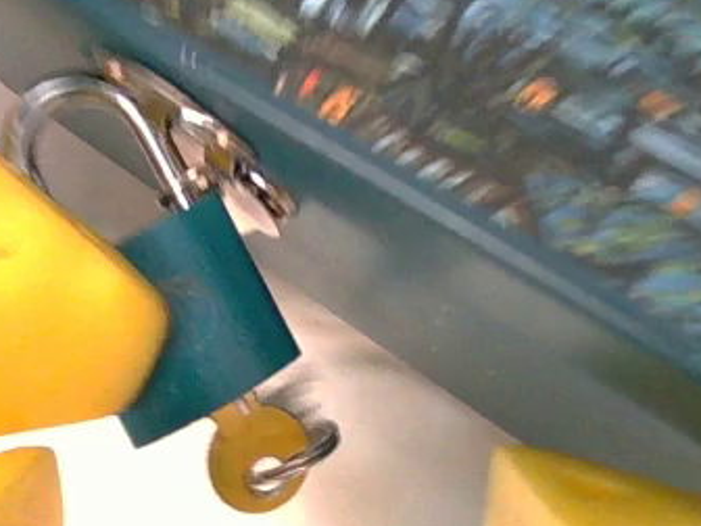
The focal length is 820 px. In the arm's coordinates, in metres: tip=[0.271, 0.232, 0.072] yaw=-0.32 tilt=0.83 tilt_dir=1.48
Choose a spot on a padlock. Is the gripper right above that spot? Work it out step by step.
Padlock: pixel (232, 341)
Where the gripper would land: (359, 485)
Offset right in the picture ≈ -0.006 m
Offset up in the picture ≈ 0.017 m
Picture right, in the arm's axes = (cos(yaw), sin(yaw)) = (cos(-0.32), sin(-0.32)) = (0.949, -0.315)
Picture up, in the arm's axes = (-sin(yaw), cos(yaw)) = (0.315, 0.949)
Move = offset right * picture right + offset up * picture up = -0.006 * (0.949, -0.315) + 0.017 * (0.315, 0.949) = (0.000, 0.018) m
New position = tip + move = (0.271, 0.232) + (0.000, 0.018) = (0.271, 0.250) m
Length of the move = sqrt(0.000^2 + 0.018^2) = 0.018 m
Lined up (within 0.02 m)? 0.018 < 0.02, so yes
